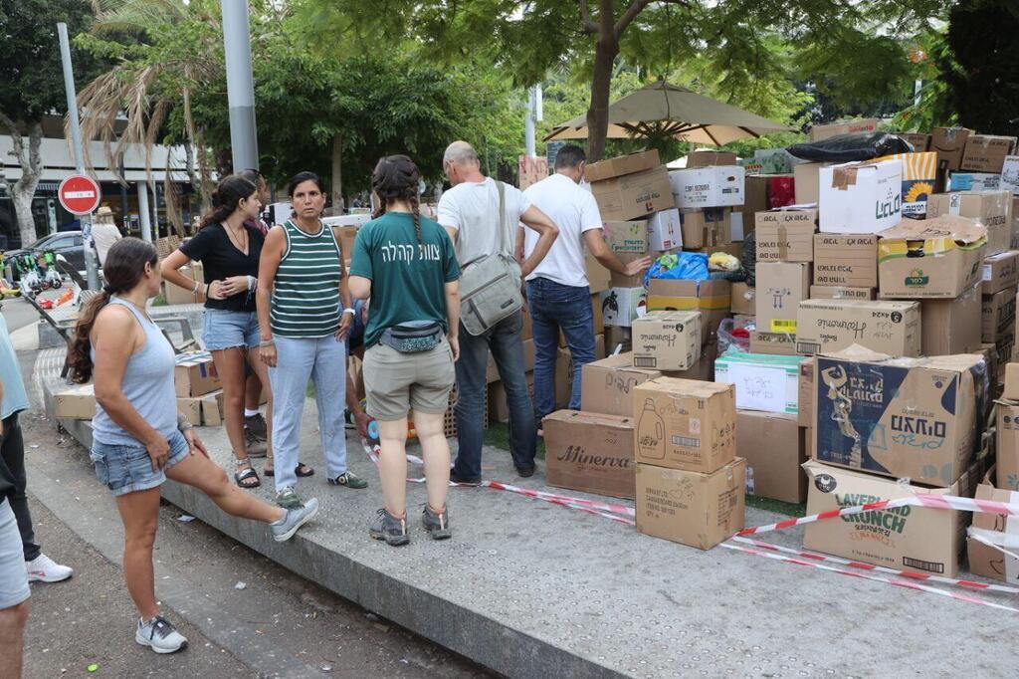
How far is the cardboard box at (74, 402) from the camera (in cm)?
692.2
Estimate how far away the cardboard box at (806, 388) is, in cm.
428.5
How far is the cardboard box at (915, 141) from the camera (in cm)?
686.3
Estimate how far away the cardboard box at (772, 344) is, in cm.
501.8
